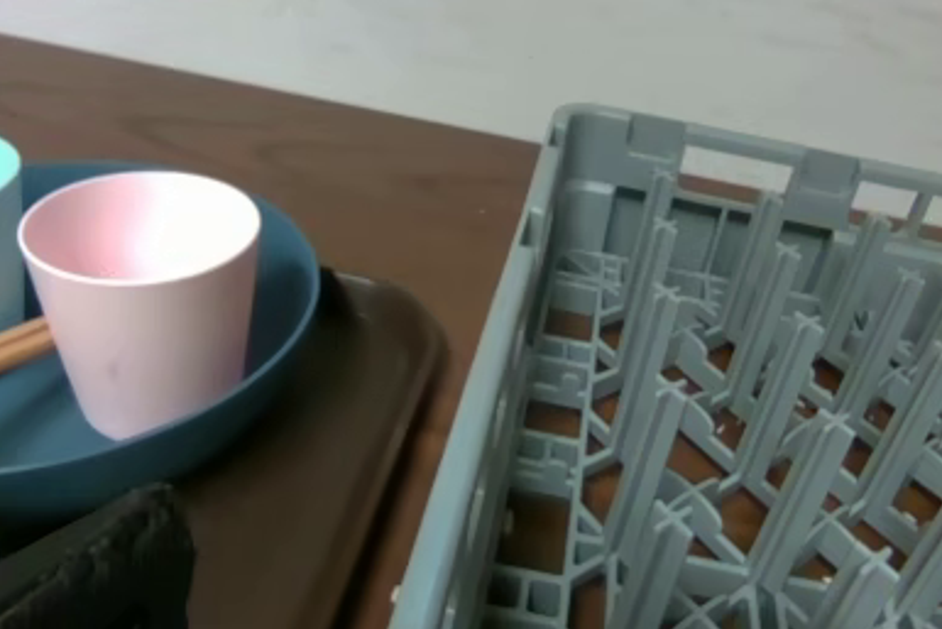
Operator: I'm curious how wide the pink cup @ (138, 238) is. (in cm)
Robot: 6.8
